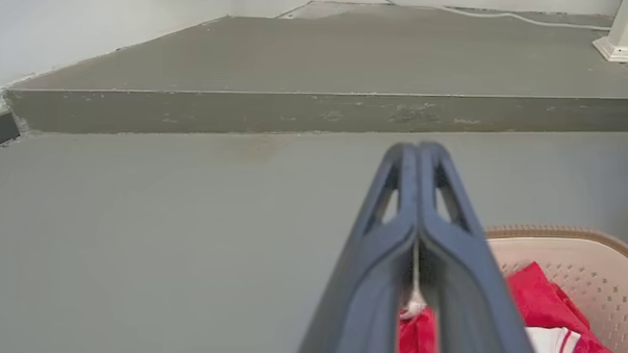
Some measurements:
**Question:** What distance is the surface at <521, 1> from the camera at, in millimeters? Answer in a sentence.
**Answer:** The surface at <521, 1> is at a depth of 1007 millimeters.

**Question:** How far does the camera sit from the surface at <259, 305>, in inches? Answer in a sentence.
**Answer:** The camera is separated from the surface at <259, 305> by 23.9 inches.

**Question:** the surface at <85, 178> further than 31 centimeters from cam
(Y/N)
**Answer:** Y

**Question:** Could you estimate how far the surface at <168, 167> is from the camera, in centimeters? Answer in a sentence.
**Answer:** From the viewpoint of this photo, the surface at <168, 167> is 76.6 centimeters away.

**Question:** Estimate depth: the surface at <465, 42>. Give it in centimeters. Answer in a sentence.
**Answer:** Looking through the camera, the surface at <465, 42> is about 91.4 centimeters away.

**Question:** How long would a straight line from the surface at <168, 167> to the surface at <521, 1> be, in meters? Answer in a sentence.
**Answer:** The distance from the surface at <168, 167> to the surface at <521, 1> is 0.773 meters.

